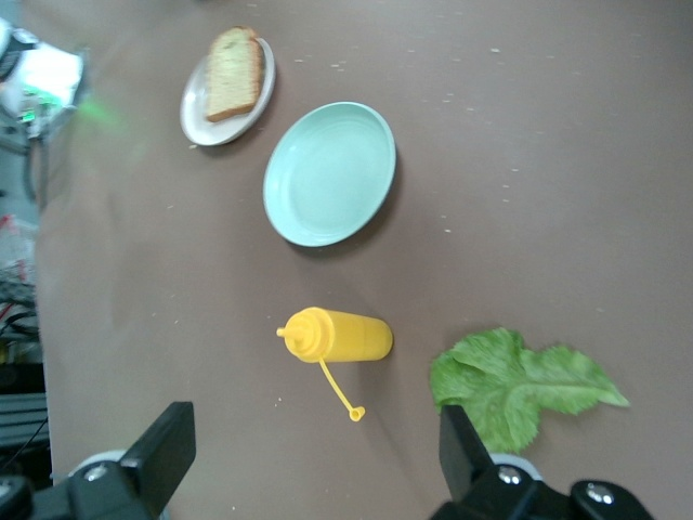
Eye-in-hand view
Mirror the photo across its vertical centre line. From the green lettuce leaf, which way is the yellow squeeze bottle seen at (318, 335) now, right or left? Right
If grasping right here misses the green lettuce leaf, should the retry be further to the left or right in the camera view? Right
